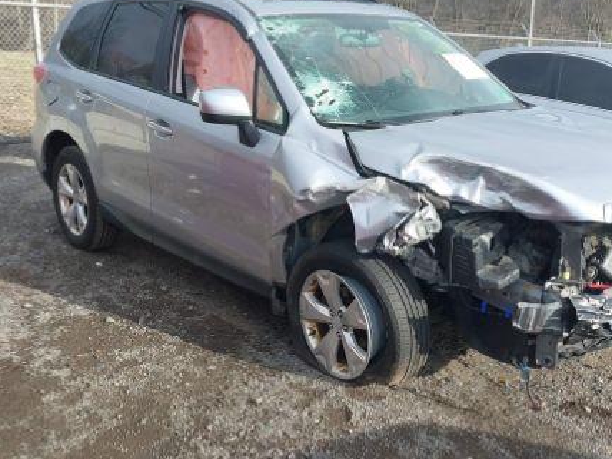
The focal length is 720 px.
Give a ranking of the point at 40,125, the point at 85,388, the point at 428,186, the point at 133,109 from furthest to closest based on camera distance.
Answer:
the point at 40,125 > the point at 133,109 > the point at 85,388 > the point at 428,186

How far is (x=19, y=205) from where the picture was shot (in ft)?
23.1

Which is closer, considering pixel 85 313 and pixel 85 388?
pixel 85 388

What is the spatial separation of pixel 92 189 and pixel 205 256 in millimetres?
1416

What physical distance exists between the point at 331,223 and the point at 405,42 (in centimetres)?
142

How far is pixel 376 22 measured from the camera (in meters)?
4.35

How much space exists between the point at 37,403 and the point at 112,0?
292 cm

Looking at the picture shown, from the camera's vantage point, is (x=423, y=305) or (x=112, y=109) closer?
(x=423, y=305)

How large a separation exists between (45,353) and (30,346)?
144mm

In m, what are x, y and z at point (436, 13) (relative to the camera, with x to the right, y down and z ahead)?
(7.68, -12.70, 41.47)

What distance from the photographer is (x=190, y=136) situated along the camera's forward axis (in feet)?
13.5

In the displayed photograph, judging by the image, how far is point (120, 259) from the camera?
18.2ft

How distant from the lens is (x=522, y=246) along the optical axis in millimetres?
3105

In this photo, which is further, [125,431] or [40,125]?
[40,125]

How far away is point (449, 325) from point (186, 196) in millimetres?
1684

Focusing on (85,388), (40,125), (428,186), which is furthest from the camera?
(40,125)

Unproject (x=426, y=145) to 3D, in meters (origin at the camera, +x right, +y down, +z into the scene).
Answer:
(0.56, -0.39, 3.31)

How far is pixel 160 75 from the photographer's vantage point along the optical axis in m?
4.46

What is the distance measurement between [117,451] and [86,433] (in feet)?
0.73

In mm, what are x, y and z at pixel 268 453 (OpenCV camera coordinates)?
(-160, 963, 3134)

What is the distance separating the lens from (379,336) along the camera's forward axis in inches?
132

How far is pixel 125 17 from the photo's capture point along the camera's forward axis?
496cm

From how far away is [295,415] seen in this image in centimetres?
341
